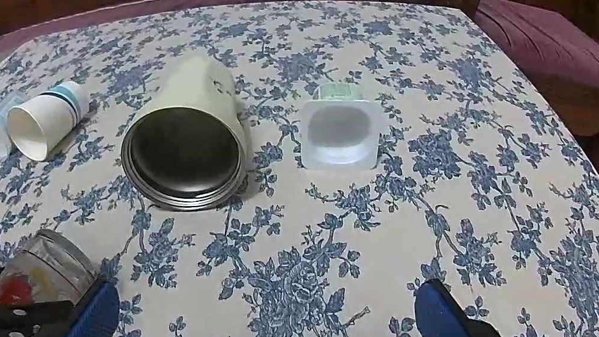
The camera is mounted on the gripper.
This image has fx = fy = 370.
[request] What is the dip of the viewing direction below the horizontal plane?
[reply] 43 degrees
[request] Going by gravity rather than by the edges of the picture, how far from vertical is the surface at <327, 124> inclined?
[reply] 7 degrees
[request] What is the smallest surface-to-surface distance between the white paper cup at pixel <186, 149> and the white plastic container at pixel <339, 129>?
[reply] 1.7 in
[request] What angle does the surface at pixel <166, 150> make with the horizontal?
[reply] 69 degrees
